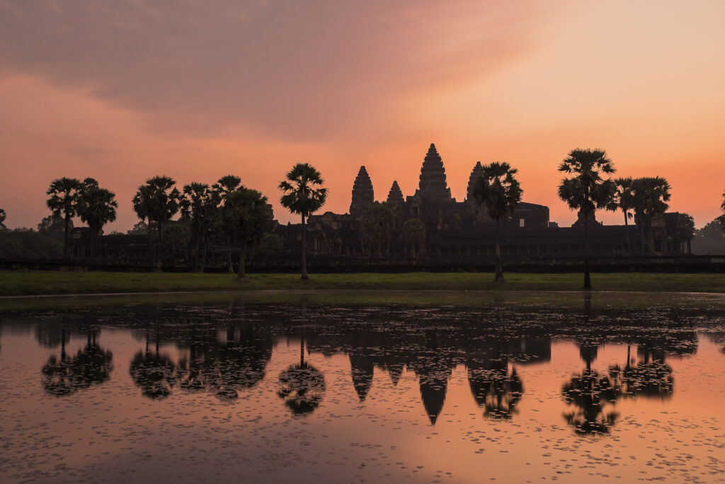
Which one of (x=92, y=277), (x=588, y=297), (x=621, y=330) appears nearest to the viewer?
(x=621, y=330)

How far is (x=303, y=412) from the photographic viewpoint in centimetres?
1034

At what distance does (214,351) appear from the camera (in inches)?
668

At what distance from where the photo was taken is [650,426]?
9445 millimetres

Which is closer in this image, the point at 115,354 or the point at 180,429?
the point at 180,429

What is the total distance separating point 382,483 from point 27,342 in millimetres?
15092

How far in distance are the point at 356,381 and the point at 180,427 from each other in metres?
4.39

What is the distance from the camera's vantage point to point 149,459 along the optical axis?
794 centimetres

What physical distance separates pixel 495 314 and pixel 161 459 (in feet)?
71.5

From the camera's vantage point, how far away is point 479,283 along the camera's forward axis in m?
56.9

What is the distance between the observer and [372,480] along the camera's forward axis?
7.26m

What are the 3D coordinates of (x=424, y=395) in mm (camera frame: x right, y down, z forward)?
(1088, 2686, 11703)

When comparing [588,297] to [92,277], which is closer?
[588,297]

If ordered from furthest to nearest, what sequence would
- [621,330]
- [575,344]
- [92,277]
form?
1. [92,277]
2. [621,330]
3. [575,344]

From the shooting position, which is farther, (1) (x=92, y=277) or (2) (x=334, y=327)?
(1) (x=92, y=277)

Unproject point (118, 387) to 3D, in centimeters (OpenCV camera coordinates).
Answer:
(-454, 270, 1239)

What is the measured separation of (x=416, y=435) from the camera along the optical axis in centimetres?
905

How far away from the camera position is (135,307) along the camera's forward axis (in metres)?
32.5

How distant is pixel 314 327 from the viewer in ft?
75.9

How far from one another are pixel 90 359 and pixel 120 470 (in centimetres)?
894

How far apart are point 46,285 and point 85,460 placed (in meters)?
41.6

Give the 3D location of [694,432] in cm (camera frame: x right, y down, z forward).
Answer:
(460, 263, 922)

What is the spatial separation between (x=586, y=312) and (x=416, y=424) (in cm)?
2175
